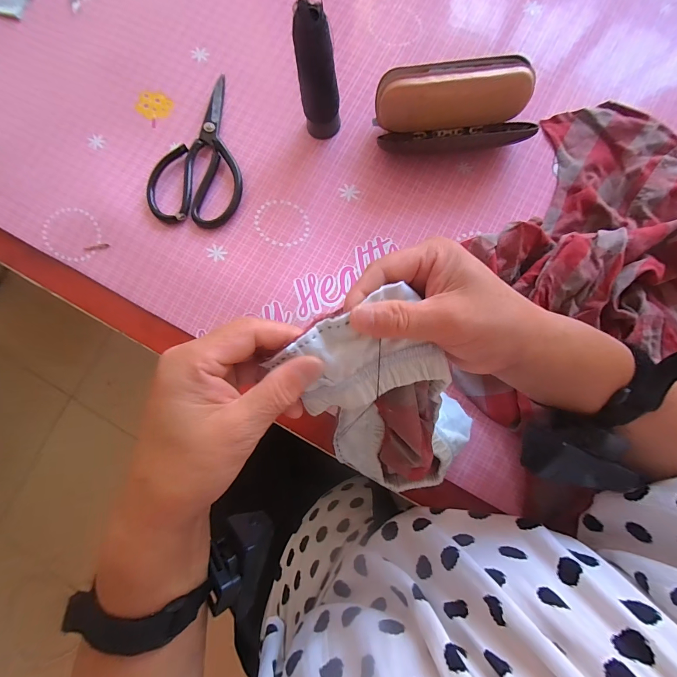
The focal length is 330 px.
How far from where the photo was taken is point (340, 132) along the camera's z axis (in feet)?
1.221

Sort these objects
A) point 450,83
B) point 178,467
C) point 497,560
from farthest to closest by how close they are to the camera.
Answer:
point 450,83
point 497,560
point 178,467

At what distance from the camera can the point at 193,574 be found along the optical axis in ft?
0.681

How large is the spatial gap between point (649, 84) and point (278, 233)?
0.443 m

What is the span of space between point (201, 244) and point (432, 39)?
36.2 cm

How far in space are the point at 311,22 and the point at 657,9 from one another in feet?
1.370

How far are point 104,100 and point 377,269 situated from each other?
46.4 centimetres

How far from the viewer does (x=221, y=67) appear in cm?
39.6

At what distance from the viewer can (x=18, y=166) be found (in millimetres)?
397

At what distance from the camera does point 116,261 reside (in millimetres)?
371

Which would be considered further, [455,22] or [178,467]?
[455,22]

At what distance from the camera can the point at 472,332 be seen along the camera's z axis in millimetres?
178

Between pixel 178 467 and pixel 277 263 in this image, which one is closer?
pixel 178 467

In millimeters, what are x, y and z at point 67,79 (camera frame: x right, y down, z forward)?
(-353, -338, 410)

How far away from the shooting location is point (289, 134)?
1.248 ft

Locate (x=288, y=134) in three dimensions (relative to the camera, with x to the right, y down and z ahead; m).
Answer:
(-0.060, -0.243, 0.381)

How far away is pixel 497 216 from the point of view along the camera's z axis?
1.165ft

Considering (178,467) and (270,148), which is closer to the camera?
(178,467)

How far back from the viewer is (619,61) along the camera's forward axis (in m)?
0.368

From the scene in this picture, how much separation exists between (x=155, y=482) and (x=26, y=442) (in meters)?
1.632

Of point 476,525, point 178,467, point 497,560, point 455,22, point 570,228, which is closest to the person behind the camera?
point 178,467

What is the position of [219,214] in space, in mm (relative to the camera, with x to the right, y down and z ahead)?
(-136, -142, 368)

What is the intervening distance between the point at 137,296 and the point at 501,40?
0.511 metres
